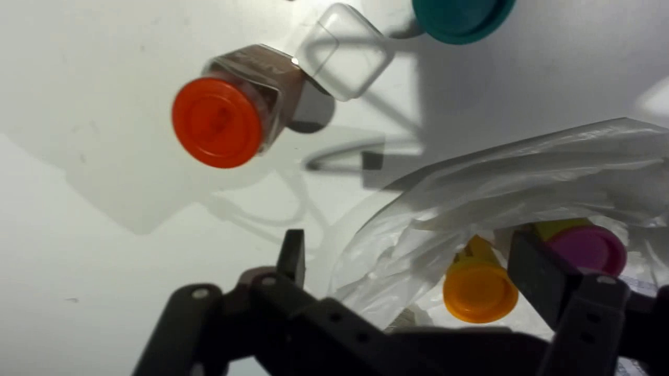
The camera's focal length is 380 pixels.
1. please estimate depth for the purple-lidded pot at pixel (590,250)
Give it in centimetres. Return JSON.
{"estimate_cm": 24.7}
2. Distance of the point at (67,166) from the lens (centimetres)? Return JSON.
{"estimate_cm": 32.8}
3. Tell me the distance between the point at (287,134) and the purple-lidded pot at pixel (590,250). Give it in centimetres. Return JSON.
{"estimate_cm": 22.0}
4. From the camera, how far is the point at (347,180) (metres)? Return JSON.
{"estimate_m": 0.304}
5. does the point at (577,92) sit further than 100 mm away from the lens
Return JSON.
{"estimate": true}
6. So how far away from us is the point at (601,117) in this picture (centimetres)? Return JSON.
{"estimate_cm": 26.0}
